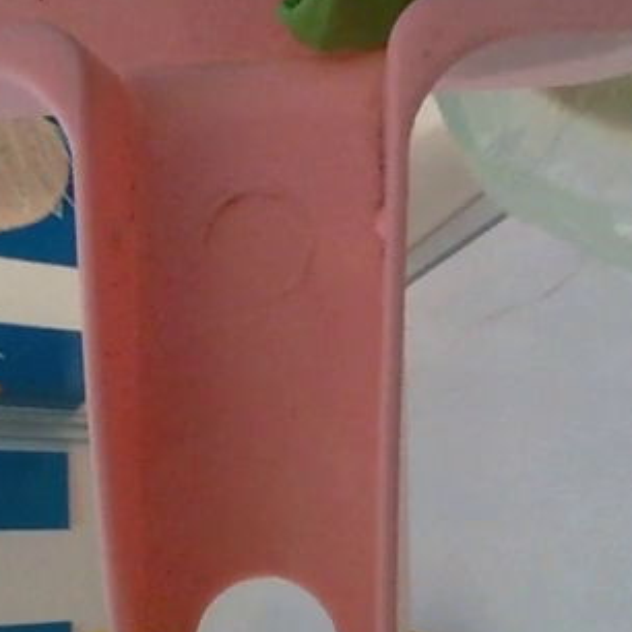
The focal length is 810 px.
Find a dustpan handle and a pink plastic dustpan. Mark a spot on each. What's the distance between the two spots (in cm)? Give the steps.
Dustpan handle: at (246, 246), depth ≈ 7.0 cm
Pink plastic dustpan: at (240, 155), depth ≈ 6.9 cm
Offset across the image ≈ 0.8 cm
Depth offset = 7.0 − 6.9 = 0.1 cm
Total distance = √(offset across the image² + depth offset²) = √(0.8² + 0.1²) = 0.8 cm
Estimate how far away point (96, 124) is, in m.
0.063
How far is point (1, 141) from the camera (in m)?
0.494
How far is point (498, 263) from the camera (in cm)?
56.1
